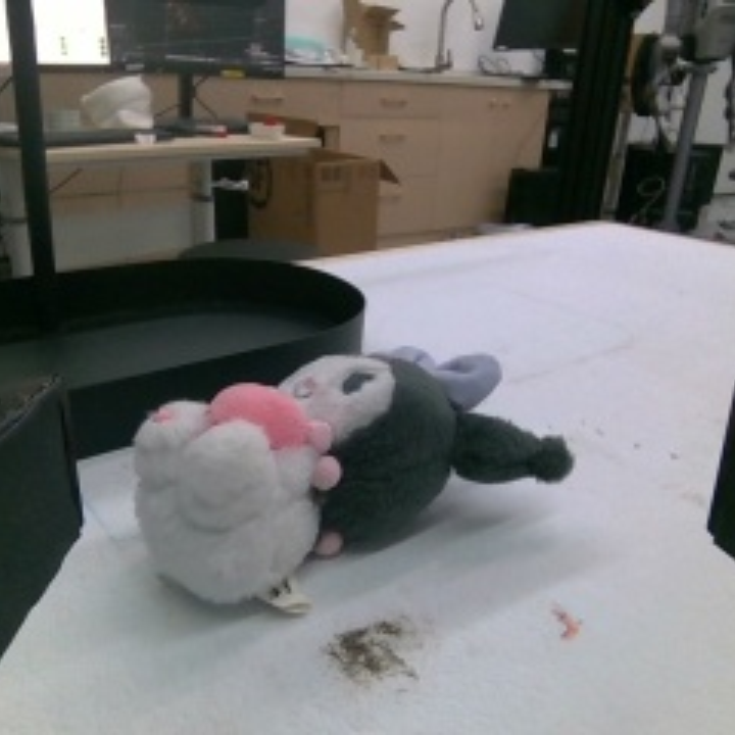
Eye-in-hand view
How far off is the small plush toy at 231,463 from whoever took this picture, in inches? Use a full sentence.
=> The small plush toy at 231,463 sits 6.5 inches from the camera.
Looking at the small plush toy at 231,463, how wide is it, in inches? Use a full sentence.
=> The span of the small plush toy at 231,463 from edge to edge is 2.2 inches.
